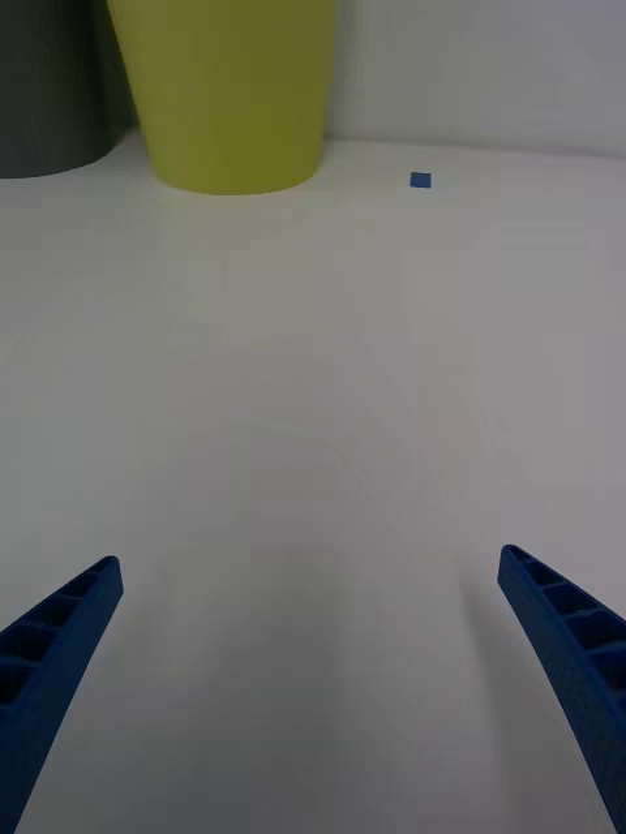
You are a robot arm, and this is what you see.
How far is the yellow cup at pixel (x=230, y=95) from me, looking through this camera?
37.4 centimeters
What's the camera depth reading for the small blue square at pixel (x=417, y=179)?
46.7 centimeters
